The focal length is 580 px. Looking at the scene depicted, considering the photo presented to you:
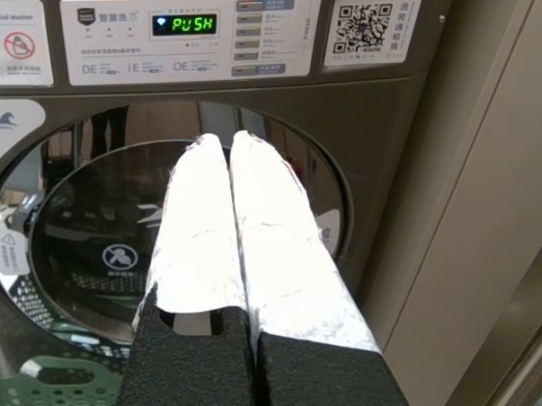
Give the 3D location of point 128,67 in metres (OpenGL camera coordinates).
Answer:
(-0.157, 0.149, -0.622)

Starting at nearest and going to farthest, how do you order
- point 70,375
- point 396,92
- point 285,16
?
point 285,16, point 396,92, point 70,375

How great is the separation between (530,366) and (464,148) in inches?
16.20

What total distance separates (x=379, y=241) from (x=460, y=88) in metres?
0.31

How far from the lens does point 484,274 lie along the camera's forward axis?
1.01 metres

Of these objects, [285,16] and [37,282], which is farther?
[37,282]

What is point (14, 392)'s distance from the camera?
3.102 ft

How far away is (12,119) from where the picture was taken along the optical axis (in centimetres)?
64.1

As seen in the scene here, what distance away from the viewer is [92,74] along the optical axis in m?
0.62

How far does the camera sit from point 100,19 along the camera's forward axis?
1.892ft

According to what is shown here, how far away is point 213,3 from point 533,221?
614mm

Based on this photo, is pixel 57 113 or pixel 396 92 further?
pixel 396 92

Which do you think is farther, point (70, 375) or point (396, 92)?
point (70, 375)

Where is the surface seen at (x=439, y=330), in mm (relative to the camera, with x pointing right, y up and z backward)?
(293, -225, -1108)

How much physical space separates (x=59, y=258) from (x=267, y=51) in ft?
1.40

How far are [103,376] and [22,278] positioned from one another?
245 mm

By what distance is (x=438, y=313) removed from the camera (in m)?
1.07

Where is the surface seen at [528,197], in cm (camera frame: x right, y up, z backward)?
(36.4, 1.0, -90.3)

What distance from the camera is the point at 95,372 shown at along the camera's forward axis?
0.96 metres

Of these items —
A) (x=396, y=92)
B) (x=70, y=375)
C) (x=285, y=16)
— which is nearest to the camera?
(x=285, y=16)

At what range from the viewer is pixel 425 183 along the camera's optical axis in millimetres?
879

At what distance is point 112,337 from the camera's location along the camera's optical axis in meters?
0.94
